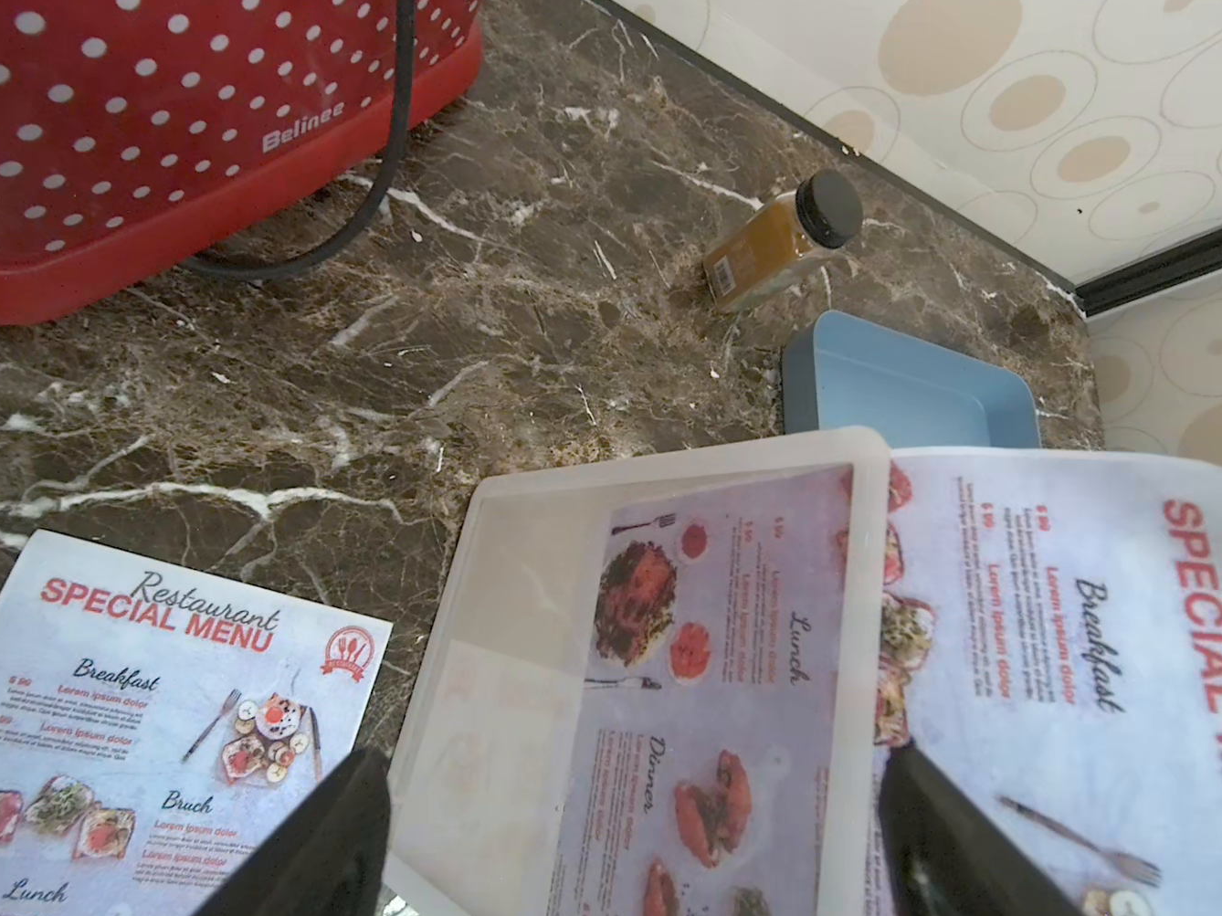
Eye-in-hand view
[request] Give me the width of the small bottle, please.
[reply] About 4.6 cm.
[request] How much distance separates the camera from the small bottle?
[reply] About 36.0 cm.
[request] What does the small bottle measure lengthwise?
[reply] About 10.9 cm.
